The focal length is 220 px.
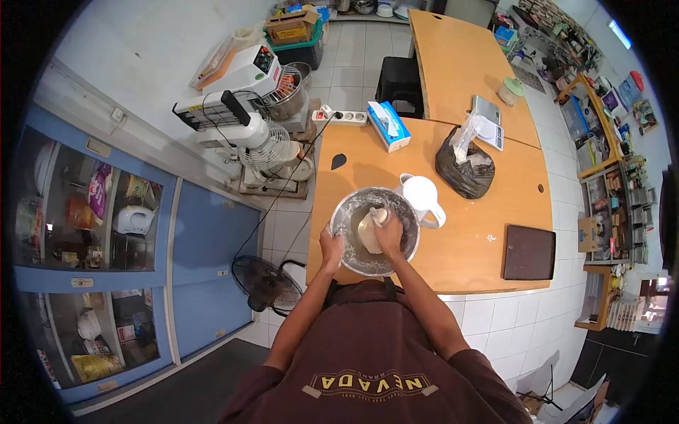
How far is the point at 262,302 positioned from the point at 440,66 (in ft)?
5.576

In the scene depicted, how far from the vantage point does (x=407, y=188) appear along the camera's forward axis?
599 millimetres

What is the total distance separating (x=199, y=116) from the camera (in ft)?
2.672

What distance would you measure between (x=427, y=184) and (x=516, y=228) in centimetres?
53.9

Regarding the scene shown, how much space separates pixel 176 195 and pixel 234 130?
44.8cm

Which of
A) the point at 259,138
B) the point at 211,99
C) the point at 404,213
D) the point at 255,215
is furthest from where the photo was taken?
the point at 255,215

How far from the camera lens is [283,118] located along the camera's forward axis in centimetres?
144.9

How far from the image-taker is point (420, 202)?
58.9 centimetres

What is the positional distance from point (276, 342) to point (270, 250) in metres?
1.224

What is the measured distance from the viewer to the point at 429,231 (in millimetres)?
765

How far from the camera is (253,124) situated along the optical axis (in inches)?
37.47

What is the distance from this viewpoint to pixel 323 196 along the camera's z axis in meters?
0.831

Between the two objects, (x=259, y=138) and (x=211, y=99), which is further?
(x=259, y=138)

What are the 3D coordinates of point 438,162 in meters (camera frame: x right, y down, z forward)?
(0.375, -0.226, 0.785)

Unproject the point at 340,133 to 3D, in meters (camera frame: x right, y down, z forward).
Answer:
(-0.013, -0.358, 0.853)

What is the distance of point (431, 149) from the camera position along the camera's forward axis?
81.7 cm

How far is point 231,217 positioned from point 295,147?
56.2 cm

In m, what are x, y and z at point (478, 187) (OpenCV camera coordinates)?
(0.517, -0.126, 0.716)

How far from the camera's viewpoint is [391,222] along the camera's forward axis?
0.557 meters

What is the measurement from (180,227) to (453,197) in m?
1.128

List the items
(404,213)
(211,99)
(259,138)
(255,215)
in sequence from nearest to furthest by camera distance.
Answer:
1. (404,213)
2. (211,99)
3. (259,138)
4. (255,215)

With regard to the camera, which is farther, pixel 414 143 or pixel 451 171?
pixel 414 143
